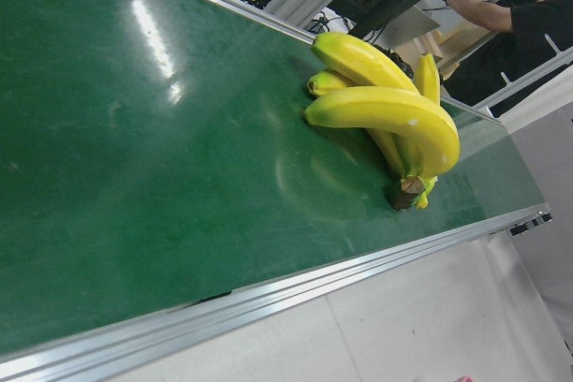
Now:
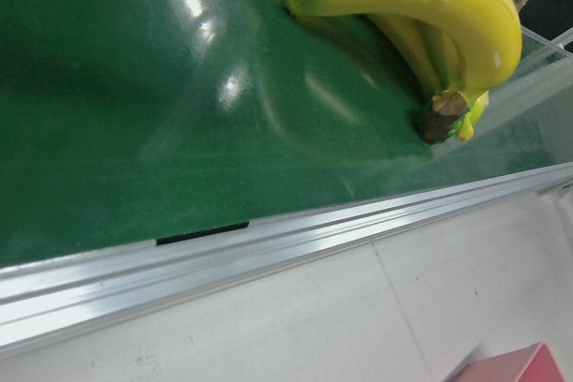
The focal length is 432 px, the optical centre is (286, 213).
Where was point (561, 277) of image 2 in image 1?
[488, 315]
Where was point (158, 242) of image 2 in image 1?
[168, 310]
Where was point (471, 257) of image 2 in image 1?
[409, 299]
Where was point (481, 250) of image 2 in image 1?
[418, 292]
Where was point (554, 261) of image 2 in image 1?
[483, 301]
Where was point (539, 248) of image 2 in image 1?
[469, 289]
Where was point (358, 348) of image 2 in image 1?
out of view
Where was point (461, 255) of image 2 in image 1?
[400, 297]
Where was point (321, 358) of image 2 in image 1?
out of view
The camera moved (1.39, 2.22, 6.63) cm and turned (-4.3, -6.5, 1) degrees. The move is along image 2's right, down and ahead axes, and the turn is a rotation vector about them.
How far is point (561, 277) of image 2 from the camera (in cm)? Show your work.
In image 1: (488, 315)
Lens distortion: small
With the camera's turn undone = (488, 315) rotated by (4.3, 6.5, -1) degrees = (549, 282)
Parallax in x = 549 - 561 = -12 px
Pixels from centre = 549 - 286 = 263 px
Depth = (focal length * move right - pixels from centre * move ahead) / parallax = (432 * 1.39 - 263 * 6.63) / (-12) = (600.48 - 1743.69) / (-12) = -1143.21 / (-12) = 95.3 cm
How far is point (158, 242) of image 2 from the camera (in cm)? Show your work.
In image 1: (168, 310)
Lens distortion: small
With the camera's turn undone = (168, 310) rotated by (4.3, 6.5, -1) degrees = (222, 276)
Parallax in x = 222 - 158 = 64 px
Pixels from centre = 222 - 286 = -64 px
Depth = (focal length * move right - pixels from centre * move ahead) / parallax = (432 * 1.39 - (-64) * 6.63) / 64 = (600.48 - (-424.32)) / 64 = 1024.8 / 64 = 16.0 cm
